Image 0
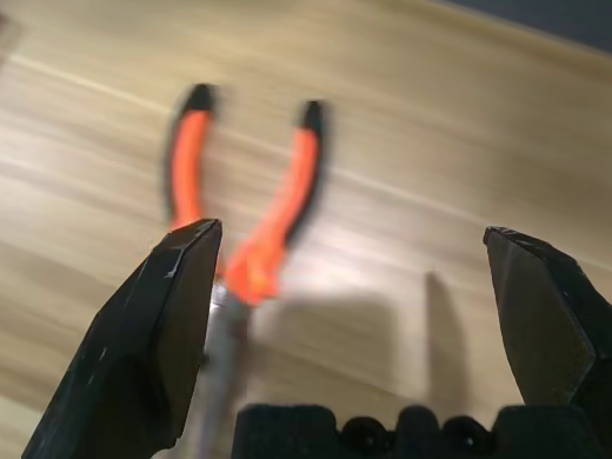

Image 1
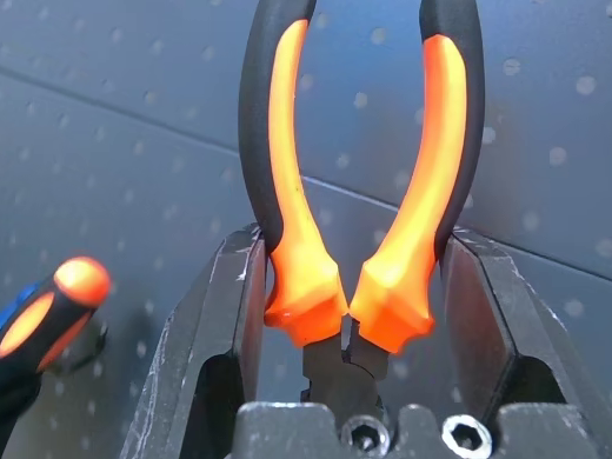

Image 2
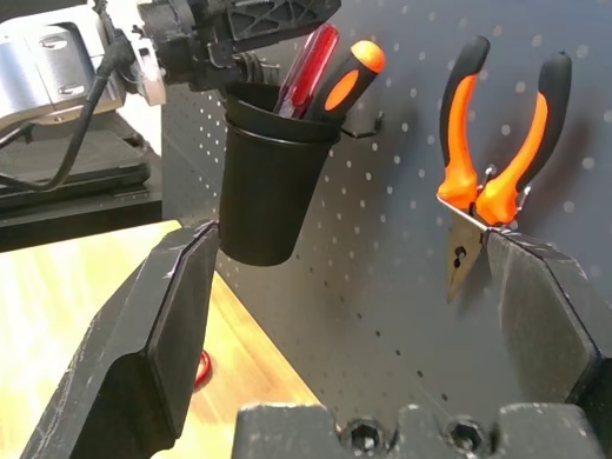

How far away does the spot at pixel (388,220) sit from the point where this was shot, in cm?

The camera is 35.6 centimeters from the spot at pixel (388,220).

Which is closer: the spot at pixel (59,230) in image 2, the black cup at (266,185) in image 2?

The black cup at (266,185) in image 2.

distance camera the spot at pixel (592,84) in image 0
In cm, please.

21.7 centimeters from the camera.

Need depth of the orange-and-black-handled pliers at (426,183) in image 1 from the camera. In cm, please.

That's 12.6 centimeters.

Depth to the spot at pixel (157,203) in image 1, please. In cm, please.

Estimated at 23.6 centimeters.

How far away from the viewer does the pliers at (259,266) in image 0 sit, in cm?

Roughly 19.8 centimeters.

